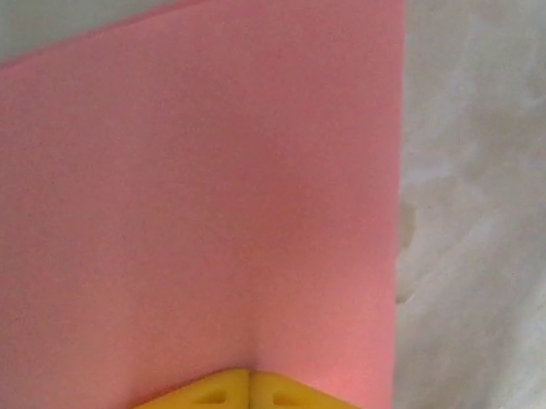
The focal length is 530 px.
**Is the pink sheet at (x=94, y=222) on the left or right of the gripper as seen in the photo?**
Left.

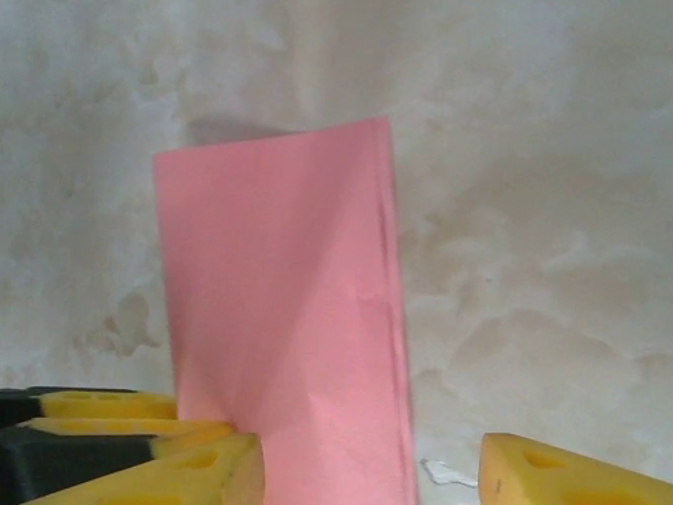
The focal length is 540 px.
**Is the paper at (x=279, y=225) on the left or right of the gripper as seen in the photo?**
Left.

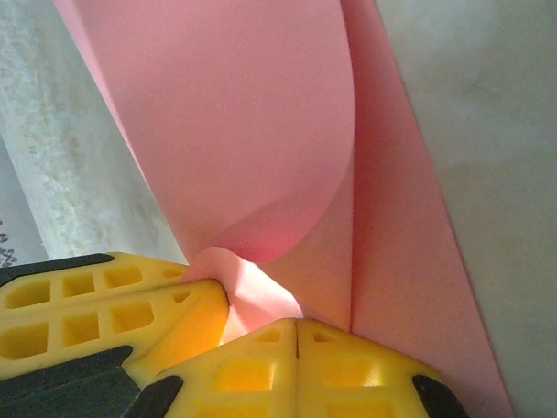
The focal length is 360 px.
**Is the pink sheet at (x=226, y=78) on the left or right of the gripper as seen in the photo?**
Left.

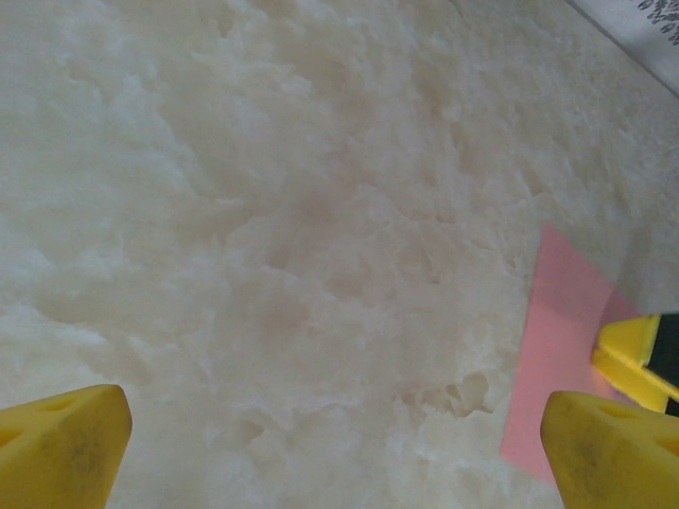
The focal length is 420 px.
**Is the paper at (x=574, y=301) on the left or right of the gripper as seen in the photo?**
Right.

